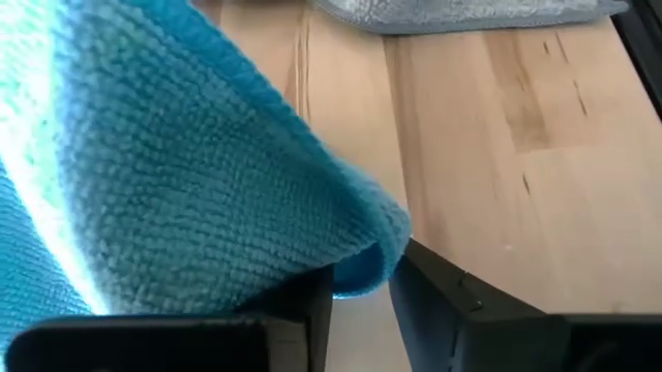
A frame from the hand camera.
| pixel (619, 92) observed depth | 129 mm. |
| closest to lens, pixel (589, 159) or pixel (200, 283) | Pixel (200, 283). |
| foreground pick, pixel (323, 242) vs pixel (354, 350) | Pixel (323, 242). |
| depth reading for pixel (90, 187) | 66 mm. |
| pixel (385, 343)–pixel (200, 283) distance | 71 mm. |
| pixel (385, 343) depth | 115 mm. |
